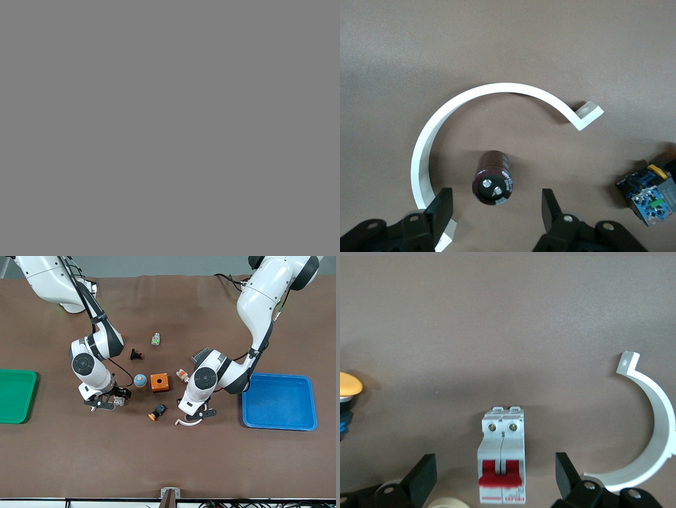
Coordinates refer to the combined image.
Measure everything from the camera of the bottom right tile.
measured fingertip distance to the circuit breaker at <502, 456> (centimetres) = 1.4
